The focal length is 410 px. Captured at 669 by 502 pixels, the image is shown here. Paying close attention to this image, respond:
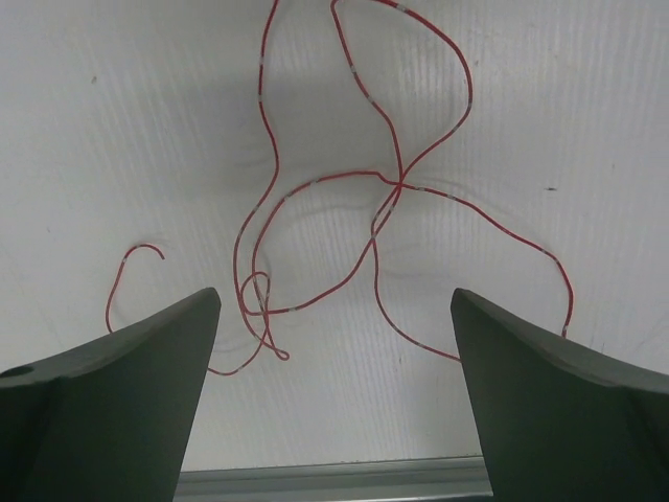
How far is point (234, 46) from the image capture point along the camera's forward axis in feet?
0.557

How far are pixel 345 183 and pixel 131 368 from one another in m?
0.130

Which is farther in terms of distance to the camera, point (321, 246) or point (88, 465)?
point (321, 246)

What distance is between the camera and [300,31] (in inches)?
6.54

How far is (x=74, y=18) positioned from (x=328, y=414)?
0.794 feet

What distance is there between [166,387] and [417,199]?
13.6 centimetres

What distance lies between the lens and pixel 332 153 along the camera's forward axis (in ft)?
0.613

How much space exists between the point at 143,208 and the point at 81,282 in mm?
63

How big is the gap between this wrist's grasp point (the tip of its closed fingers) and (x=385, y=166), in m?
0.075

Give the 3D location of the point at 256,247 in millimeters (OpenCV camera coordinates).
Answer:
(-40, -5, 205)

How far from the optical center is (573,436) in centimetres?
7.4

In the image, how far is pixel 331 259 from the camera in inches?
8.28

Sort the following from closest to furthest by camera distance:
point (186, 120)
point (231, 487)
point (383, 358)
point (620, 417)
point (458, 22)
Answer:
point (620, 417)
point (458, 22)
point (186, 120)
point (383, 358)
point (231, 487)

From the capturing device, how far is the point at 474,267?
0.683 feet

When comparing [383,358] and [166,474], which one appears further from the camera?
[383,358]

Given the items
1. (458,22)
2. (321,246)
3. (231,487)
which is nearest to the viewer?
(458,22)

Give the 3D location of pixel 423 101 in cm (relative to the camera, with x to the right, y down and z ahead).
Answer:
(3.8, -6.7, 17.5)

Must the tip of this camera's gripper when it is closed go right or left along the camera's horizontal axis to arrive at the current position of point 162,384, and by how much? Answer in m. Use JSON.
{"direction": "left", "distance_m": 0.043}

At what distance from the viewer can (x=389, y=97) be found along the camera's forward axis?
175 millimetres

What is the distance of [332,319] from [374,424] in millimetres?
84

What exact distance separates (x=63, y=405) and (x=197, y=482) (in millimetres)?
276

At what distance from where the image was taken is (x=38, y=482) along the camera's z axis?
0.065 metres

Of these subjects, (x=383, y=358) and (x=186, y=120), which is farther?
(x=383, y=358)

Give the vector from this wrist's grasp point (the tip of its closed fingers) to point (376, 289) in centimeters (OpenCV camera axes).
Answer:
(2.3, 0.0, 6.6)

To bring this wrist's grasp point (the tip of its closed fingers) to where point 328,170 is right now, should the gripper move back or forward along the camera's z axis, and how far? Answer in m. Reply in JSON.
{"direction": "forward", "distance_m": 0.041}

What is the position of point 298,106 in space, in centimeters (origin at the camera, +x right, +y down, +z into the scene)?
(-1.6, -6.6, 17.9)

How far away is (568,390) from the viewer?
0.076 m
